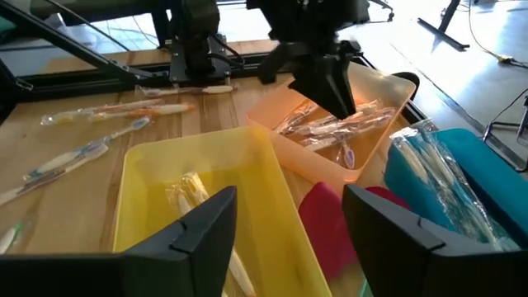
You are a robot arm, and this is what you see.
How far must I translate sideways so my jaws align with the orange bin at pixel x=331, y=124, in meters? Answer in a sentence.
Measured sideways from the fingers, the position of the orange bin at pixel x=331, y=124 is 0.092 m right.
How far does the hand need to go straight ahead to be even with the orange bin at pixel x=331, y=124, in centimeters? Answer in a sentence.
Measured along the approach axis, the fingertips are short of the orange bin at pixel x=331, y=124 by 33.5 cm.
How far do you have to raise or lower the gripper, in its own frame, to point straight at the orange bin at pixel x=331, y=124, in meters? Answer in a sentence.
For the arm to point straight at the orange bin at pixel x=331, y=124, its up/down shift in the gripper's frame is 0.064 m down.
